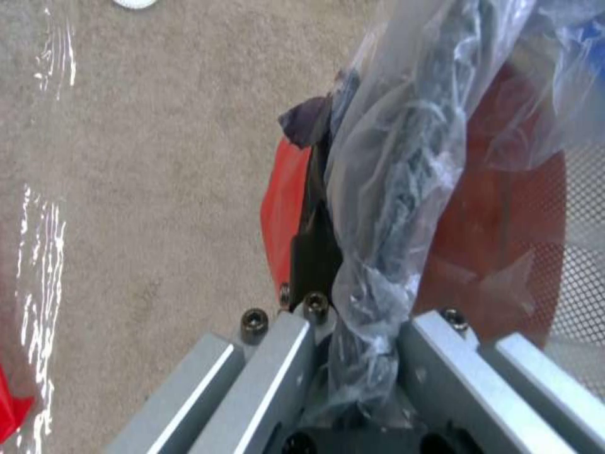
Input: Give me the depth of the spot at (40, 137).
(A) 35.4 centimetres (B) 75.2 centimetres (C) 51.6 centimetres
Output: (A) 35.4 centimetres
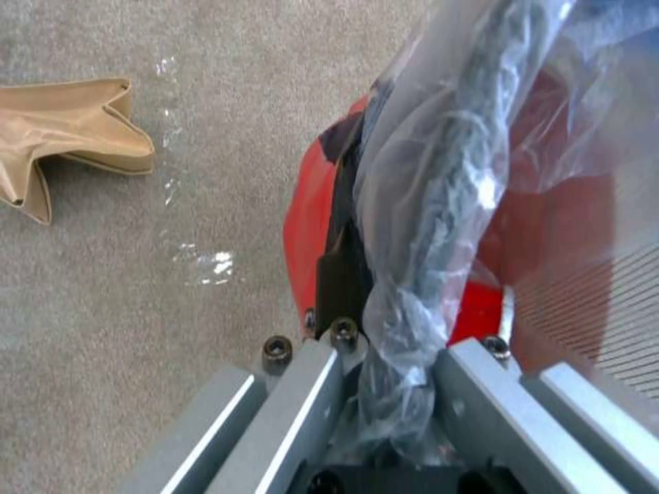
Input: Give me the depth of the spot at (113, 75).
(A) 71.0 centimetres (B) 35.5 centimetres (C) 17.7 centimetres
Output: (B) 35.5 centimetres
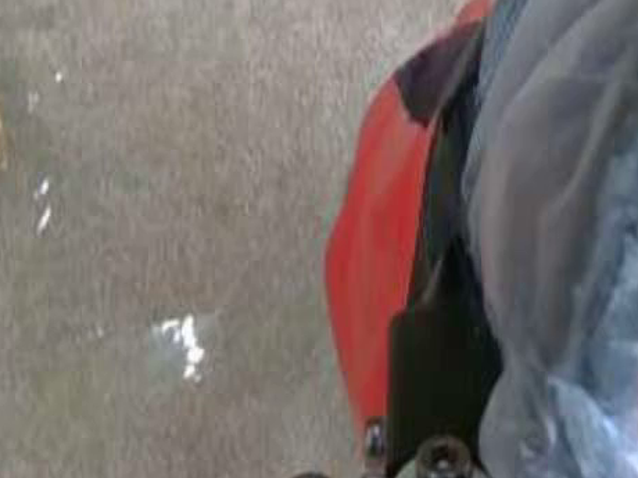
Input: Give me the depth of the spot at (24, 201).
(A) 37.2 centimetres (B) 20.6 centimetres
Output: (A) 37.2 centimetres
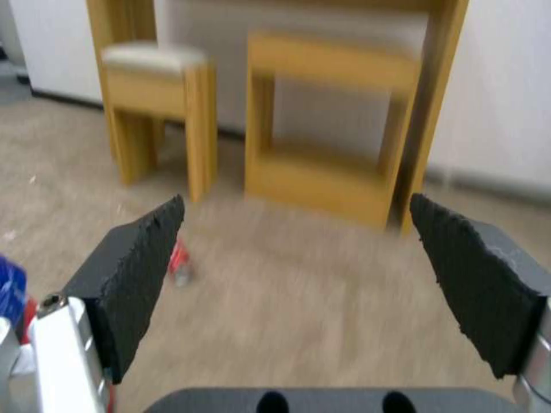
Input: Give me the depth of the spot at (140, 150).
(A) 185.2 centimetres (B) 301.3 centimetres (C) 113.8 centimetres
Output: (C) 113.8 centimetres
